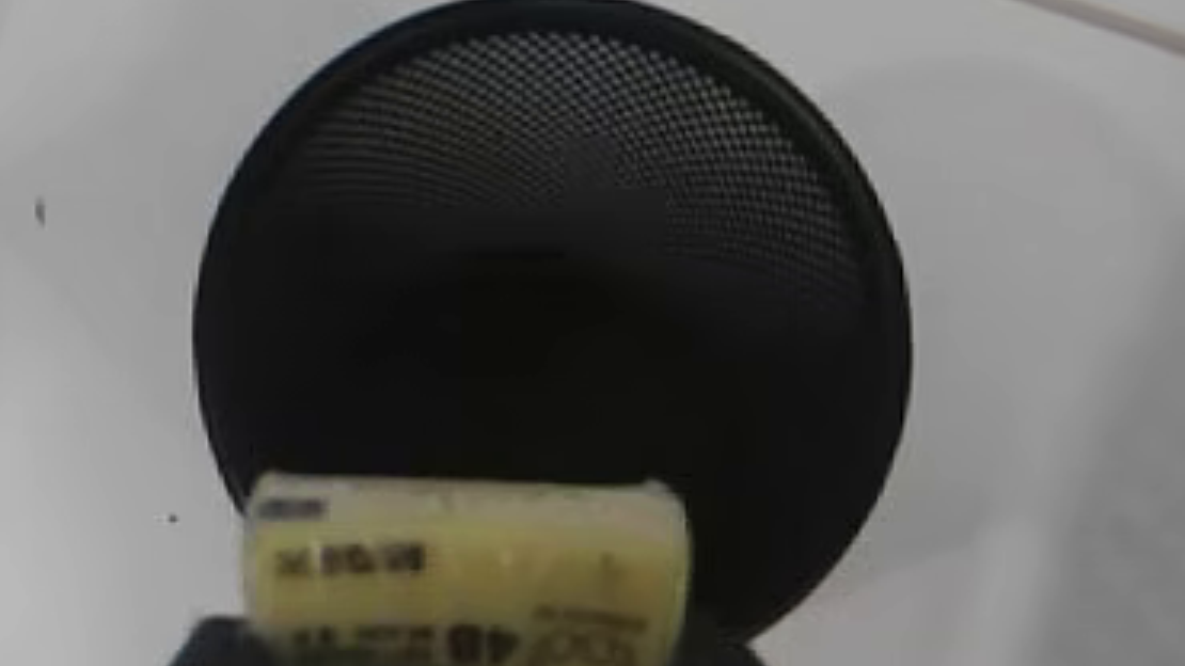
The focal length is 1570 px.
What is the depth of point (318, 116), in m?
0.192
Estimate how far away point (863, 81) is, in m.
0.298
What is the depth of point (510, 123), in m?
0.218
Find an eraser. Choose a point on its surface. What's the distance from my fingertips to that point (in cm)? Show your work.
Where the fingertips would meet: at (453, 664), depth ≈ 12.1 cm
Eraser: at (462, 635), depth ≈ 11.2 cm
Ahead = object depth − fingertip depth = 11.2 − 12.1 = -0.9 cm
Right of the fingertips ≈ 0.1 cm
Down from the fingertips ≈ -0.4 cm
Total distance = √(ahead² + right² + down²) = √((-0.9)² + 0.1² + (-0.4)²) = 1.0 cm
